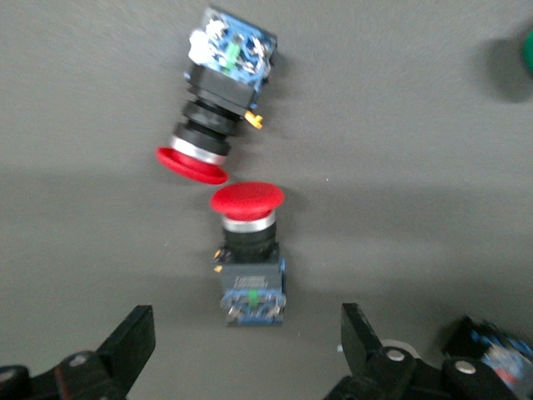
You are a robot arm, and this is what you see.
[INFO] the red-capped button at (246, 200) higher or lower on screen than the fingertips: higher
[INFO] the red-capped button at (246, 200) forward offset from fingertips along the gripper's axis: 1.0 cm
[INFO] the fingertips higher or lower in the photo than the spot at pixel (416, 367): higher
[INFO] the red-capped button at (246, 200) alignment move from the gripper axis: left by 0.1 cm, up by 6.3 cm
